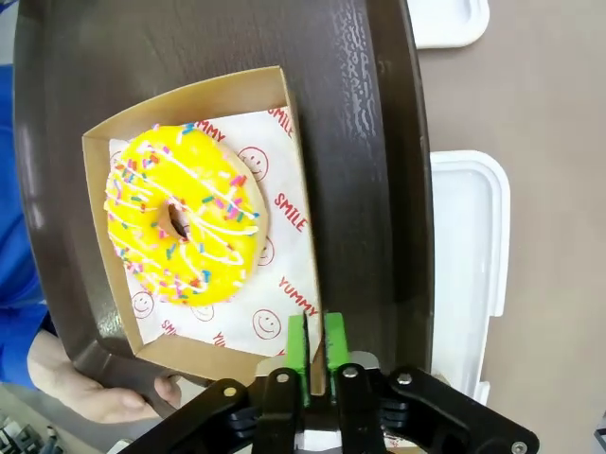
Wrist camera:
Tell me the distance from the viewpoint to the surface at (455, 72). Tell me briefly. Roughly 30.4 cm from the viewpoint.
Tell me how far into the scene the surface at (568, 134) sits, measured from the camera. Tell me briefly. 28.3 cm or so.
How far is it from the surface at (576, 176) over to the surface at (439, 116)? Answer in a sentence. I'd say 17.5 cm.
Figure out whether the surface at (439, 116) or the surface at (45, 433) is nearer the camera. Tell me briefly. Looks like the surface at (439, 116).
